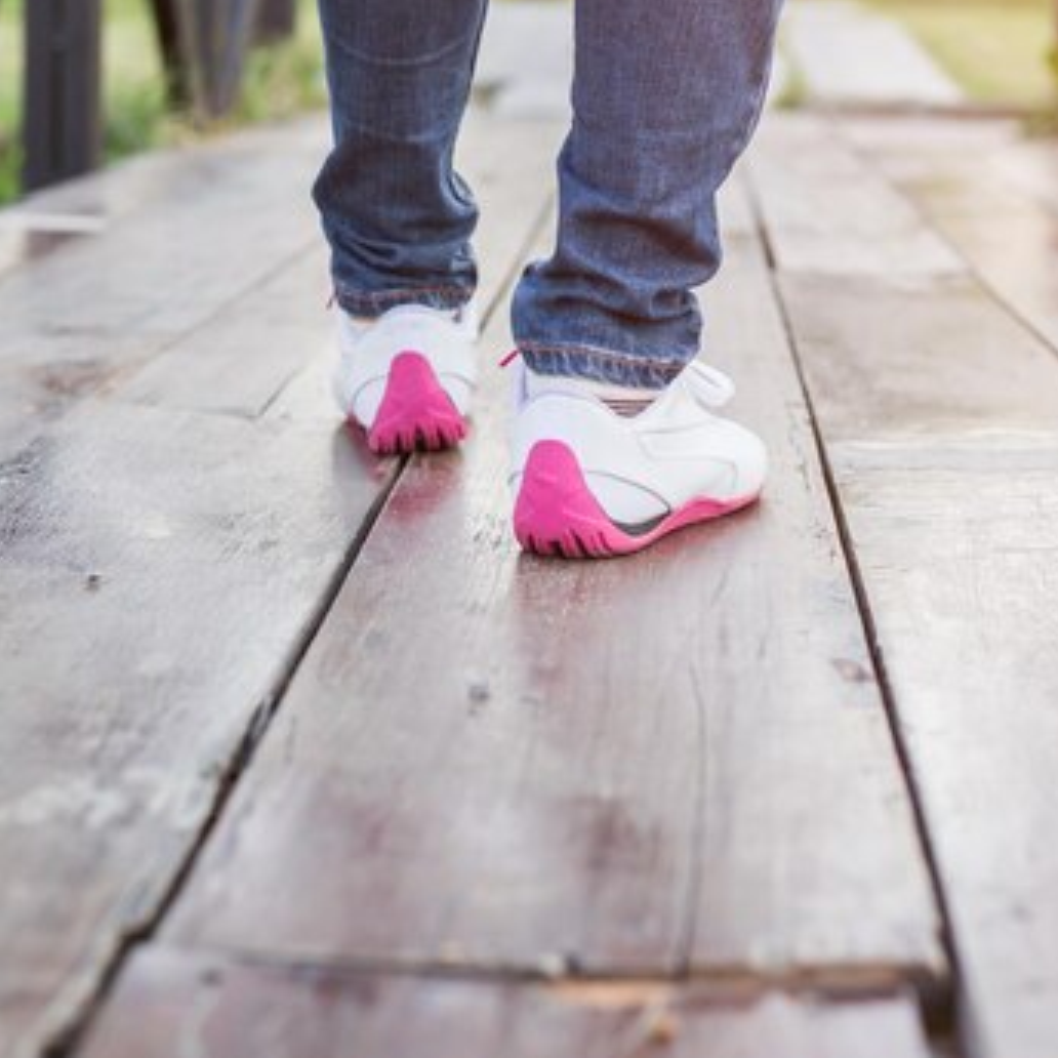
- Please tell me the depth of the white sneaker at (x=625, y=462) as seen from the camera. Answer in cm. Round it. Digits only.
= 197
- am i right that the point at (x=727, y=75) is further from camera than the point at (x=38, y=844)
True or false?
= true
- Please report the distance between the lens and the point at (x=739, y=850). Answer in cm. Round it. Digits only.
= 152
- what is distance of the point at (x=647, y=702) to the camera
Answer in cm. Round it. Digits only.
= 169
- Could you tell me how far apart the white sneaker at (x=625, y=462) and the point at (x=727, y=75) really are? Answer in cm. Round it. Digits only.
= 24
